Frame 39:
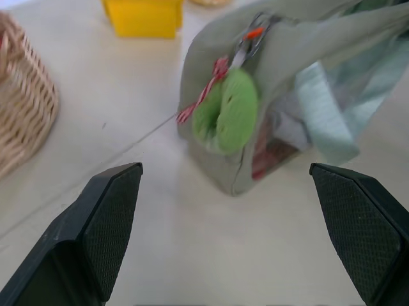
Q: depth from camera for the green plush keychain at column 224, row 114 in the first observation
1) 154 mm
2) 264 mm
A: 1) 154 mm
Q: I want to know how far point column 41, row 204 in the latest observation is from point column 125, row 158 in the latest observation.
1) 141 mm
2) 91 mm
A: 2) 91 mm
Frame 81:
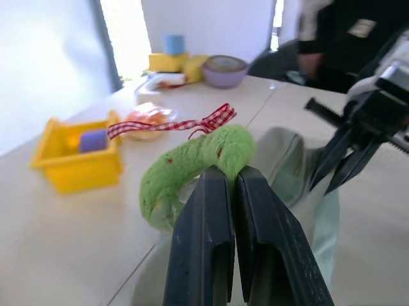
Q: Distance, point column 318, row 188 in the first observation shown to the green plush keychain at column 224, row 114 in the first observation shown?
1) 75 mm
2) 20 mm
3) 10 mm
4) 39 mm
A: 1) 75 mm
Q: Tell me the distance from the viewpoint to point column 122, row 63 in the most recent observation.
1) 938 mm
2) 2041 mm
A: 1) 938 mm
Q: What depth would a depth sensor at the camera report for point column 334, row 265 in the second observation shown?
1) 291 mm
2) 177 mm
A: 1) 291 mm
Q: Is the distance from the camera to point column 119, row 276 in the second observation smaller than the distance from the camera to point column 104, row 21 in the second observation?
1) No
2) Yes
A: 2) Yes
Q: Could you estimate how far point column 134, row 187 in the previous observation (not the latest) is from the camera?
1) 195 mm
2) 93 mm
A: 2) 93 mm
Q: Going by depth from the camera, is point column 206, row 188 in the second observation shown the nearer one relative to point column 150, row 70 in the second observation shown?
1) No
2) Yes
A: 2) Yes
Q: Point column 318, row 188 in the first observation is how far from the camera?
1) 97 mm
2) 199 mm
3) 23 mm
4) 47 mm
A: 1) 97 mm
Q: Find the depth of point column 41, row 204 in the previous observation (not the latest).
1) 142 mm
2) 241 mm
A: 2) 241 mm
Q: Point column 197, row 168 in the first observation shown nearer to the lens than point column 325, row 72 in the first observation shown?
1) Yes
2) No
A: 2) No
